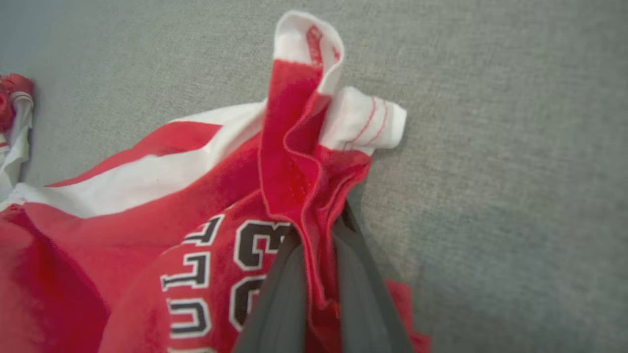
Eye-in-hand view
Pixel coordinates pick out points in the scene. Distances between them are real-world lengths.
Point <586, 151> and point <421, 126> sit about 0.052 m from each other.
Relative to the camera, point <503, 30> sits at a depth of 0.092 m.
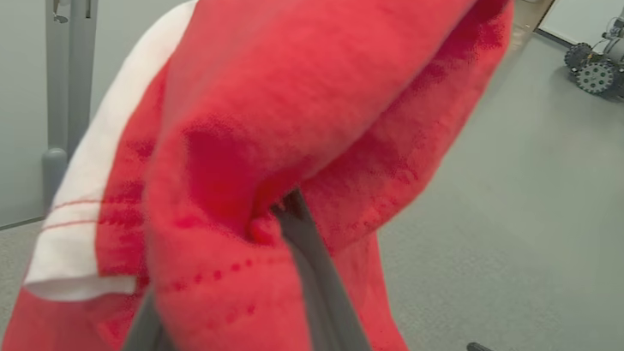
Point <124, 30> and point <34, 55> sit about 0.141 m from each other.
Relative to the camera, point <500, 298> sits at a depth of 0.570 m.
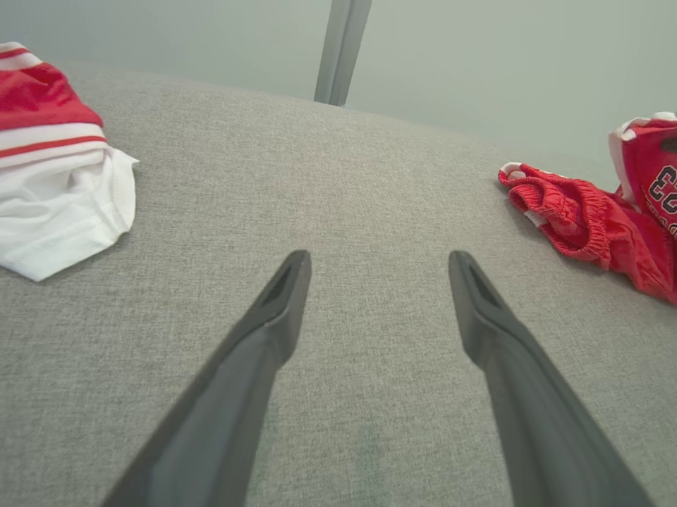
Point <675, 268> and point <641, 67> sit about 0.845 m from each other.
Relative to the camera, point <641, 67> sits at a depth of 0.765 m.
